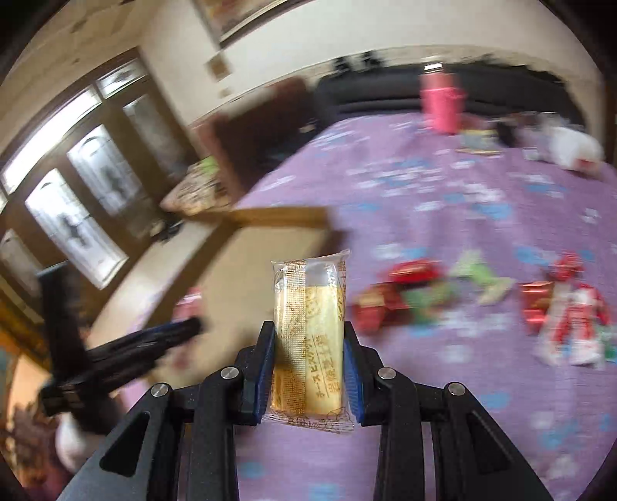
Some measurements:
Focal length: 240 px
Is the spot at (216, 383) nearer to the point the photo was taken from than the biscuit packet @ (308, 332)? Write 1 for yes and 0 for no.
1
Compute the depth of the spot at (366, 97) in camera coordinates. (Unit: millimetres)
1188 millimetres
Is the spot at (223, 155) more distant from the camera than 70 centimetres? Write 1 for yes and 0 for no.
1
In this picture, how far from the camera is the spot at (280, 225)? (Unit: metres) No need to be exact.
0.37 metres
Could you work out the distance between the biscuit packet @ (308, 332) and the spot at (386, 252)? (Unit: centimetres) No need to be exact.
19 centimetres
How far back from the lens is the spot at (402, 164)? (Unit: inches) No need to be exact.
15 inches
